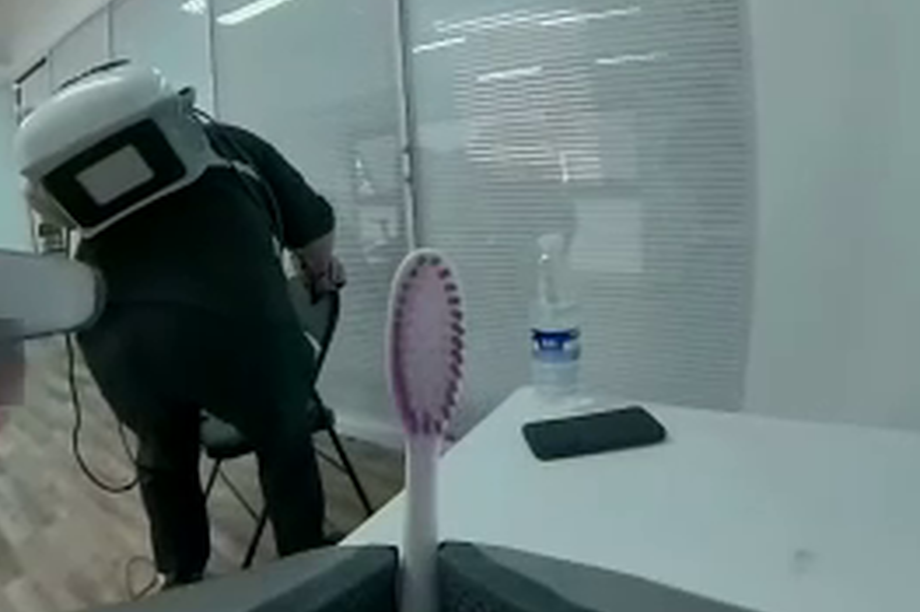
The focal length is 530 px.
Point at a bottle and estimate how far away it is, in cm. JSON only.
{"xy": [557, 333], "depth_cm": 62.9}
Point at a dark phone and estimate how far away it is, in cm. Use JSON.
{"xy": [627, 428], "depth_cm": 56.2}
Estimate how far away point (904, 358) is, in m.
1.038
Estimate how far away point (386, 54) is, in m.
1.764
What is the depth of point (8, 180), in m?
3.918
